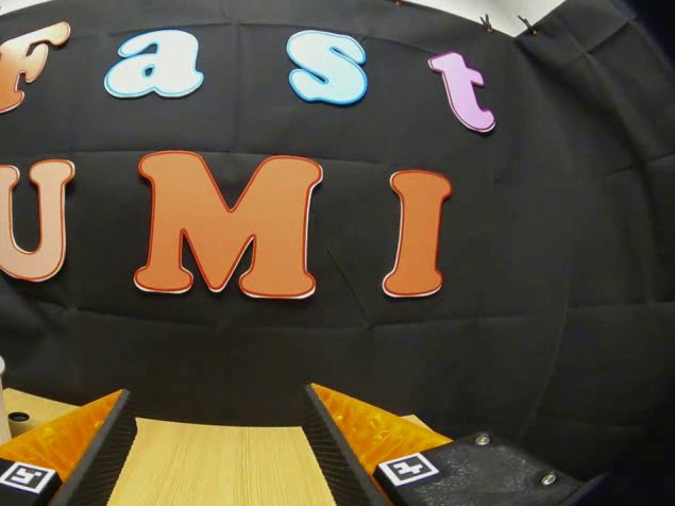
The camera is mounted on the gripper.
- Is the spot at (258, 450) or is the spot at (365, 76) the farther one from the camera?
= spot at (365, 76)
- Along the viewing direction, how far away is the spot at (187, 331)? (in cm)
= 63.3
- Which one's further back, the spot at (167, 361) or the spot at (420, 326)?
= spot at (420, 326)
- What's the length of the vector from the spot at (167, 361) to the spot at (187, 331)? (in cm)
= 9.5
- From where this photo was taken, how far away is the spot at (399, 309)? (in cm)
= 75.9
